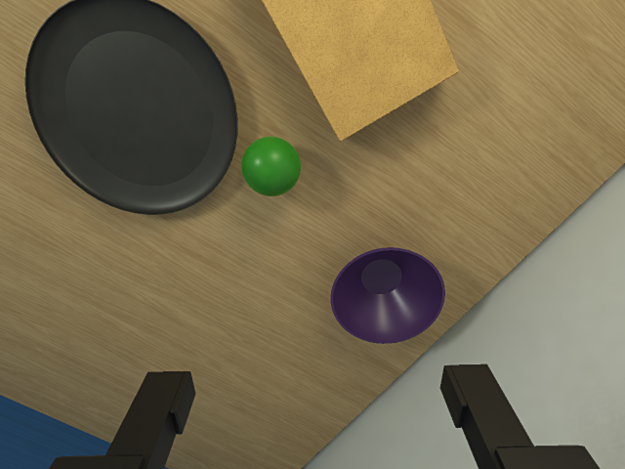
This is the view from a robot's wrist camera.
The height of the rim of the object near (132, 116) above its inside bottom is 1.6 centimetres.
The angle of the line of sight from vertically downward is 24°.
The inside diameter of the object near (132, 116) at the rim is 23.4 centimetres.
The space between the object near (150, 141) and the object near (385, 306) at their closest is 17.9 centimetres.
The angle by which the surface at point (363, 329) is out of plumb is 30°.
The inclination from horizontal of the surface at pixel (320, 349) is 0°.
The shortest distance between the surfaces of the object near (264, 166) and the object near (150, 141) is 1.5 centimetres.
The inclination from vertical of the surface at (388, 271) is 90°.
